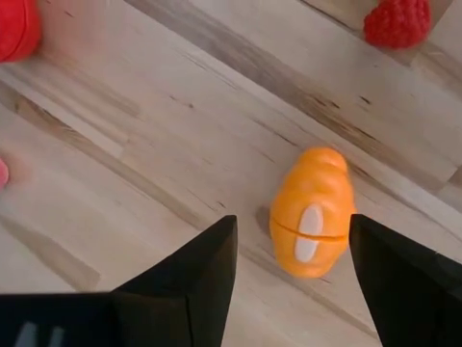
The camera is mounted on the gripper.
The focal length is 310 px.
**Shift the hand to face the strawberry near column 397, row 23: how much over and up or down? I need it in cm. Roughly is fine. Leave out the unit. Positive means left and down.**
[-4, -7]

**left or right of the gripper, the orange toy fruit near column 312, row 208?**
right

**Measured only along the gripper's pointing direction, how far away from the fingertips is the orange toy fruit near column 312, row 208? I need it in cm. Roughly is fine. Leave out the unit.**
4

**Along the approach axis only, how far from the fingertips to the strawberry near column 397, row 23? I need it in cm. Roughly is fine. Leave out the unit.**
5

